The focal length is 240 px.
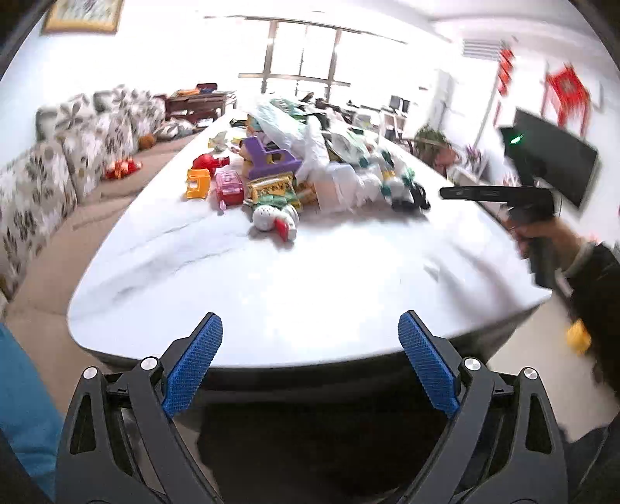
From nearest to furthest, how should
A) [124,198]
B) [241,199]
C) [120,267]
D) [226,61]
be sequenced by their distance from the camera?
[120,267], [241,199], [124,198], [226,61]

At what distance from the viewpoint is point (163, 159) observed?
1363 mm

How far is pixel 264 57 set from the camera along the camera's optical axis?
124.68 inches

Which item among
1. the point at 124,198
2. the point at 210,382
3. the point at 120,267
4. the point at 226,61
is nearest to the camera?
the point at 210,382

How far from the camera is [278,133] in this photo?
1.183 feet

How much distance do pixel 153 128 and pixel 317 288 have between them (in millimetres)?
2412

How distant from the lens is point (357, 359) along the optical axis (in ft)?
0.64

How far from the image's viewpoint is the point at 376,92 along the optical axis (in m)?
3.70

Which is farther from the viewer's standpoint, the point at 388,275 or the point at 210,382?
the point at 388,275

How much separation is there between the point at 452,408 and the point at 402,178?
1.342 ft

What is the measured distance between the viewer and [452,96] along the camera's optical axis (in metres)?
2.40

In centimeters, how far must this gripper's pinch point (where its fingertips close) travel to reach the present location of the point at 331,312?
10.5

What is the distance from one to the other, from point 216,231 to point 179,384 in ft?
0.86

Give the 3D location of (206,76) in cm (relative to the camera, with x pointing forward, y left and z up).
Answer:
(300.7, 181.7, 307.2)

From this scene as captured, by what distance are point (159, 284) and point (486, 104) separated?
3.52 metres

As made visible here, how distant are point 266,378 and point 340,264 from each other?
6.27 inches

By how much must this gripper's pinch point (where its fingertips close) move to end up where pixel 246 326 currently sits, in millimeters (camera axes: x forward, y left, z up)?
(74, 59, -31)

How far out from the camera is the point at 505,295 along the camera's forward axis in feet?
0.93

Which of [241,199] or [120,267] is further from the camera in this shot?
[241,199]

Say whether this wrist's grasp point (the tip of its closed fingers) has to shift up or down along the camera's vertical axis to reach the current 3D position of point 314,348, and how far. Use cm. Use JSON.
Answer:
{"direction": "down", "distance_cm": 4.8}

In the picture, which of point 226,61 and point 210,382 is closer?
point 210,382

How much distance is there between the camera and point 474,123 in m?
2.21

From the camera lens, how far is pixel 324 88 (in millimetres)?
3735

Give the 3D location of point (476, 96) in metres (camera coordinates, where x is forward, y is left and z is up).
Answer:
(2.050, -2.167, 2.063)

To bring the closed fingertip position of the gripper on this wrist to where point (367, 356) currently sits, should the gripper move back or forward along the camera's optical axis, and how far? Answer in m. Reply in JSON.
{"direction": "forward", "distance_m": 0.067}

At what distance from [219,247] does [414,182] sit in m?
0.35

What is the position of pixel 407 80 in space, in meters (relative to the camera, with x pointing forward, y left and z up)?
(3.353, -1.815, 3.255)
